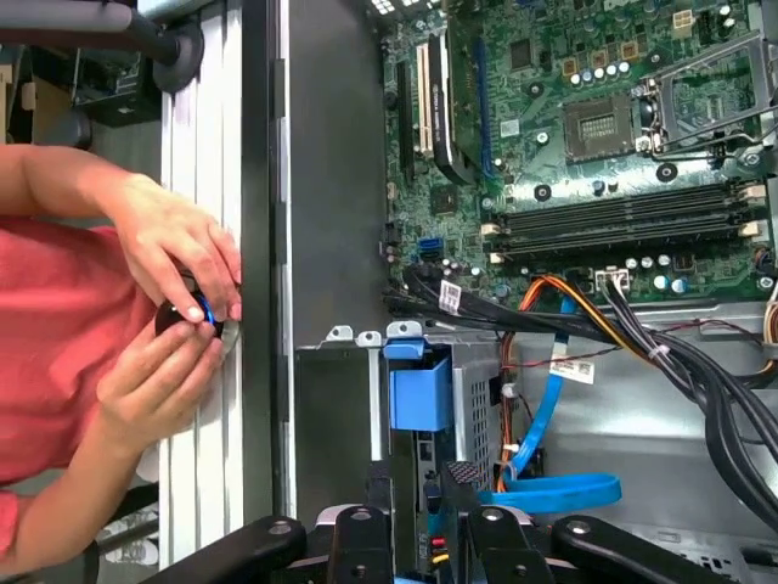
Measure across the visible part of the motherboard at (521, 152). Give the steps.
Actual span: about 25.1 cm
Endpoints: (387, 152), (767, 152)
Apparent span = 767 - 387 = 380 px
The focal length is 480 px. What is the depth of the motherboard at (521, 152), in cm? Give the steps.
Distance from the camera = focal length * actual span / apparent span = 480 * 25.1 / 380 = 31.7 cm
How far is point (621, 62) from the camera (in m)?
0.313
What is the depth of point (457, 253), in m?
0.358
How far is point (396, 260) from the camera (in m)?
0.377
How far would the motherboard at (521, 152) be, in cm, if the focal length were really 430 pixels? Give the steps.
Distance from the camera = focal length * actual span / apparent span = 430 * 25.1 / 380 = 28.4 cm
